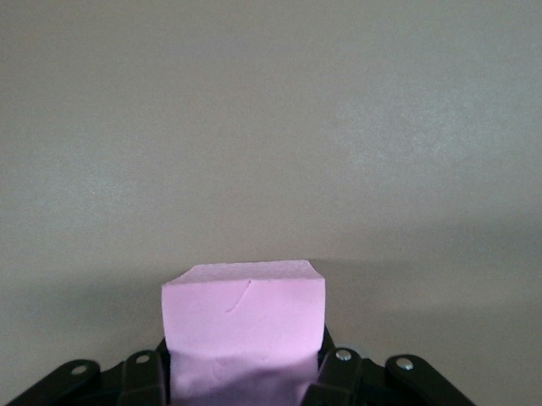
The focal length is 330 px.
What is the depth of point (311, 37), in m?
0.20
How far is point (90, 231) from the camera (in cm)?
19.8
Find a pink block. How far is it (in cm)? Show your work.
Location: (243, 323)
Endpoints: (165, 333), (323, 333)
Span in the image = 323 − 165 = 158 px
True span ≈ 5.7 cm
Depth = focal length × true span / span in the image = 330 × 5.7 / 158 = 11.9 cm
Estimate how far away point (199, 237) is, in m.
0.20
